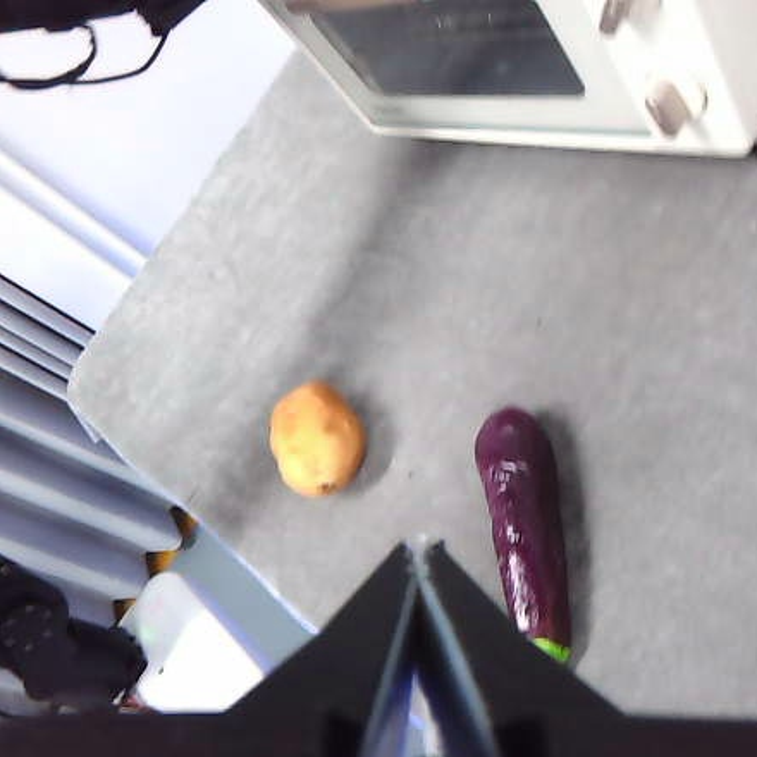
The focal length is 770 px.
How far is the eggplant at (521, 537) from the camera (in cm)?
44.0
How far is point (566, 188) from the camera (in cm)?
56.4
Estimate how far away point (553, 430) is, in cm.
47.9
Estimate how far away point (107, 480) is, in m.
1.723
